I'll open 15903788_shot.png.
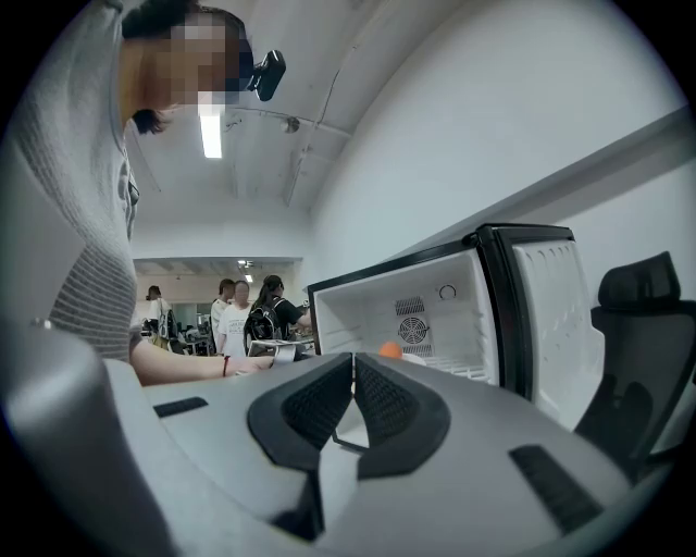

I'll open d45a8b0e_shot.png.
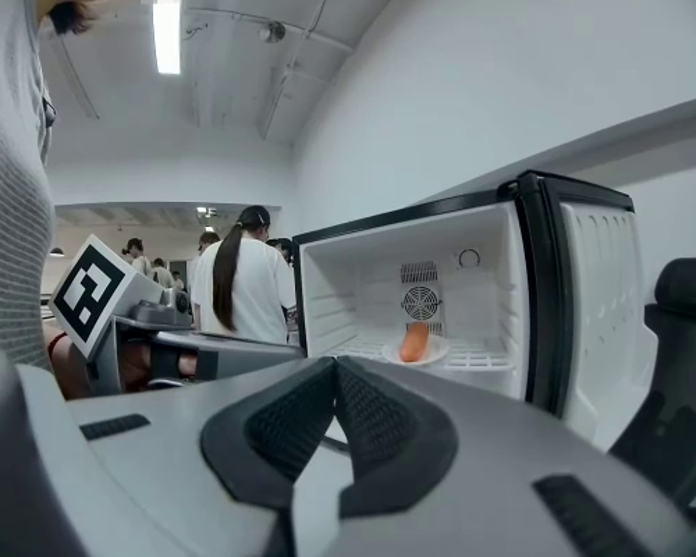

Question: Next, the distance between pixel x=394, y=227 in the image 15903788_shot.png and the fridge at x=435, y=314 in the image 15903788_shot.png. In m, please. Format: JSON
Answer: {"value_m": 0.93}

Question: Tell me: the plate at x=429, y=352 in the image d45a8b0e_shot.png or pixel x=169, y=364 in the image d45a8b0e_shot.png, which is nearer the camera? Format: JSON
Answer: {"value": "pixel x=169, y=364 in the image d45a8b0e_shot.png"}

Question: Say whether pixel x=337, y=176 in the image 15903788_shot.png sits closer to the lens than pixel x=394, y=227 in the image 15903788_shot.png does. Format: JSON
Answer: {"value": false}

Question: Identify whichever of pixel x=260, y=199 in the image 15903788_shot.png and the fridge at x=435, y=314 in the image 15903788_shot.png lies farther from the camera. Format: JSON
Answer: {"value": "pixel x=260, y=199 in the image 15903788_shot.png"}

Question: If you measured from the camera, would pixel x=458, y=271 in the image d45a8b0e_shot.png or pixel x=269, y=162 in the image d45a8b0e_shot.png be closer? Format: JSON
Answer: {"value": "pixel x=458, y=271 in the image d45a8b0e_shot.png"}

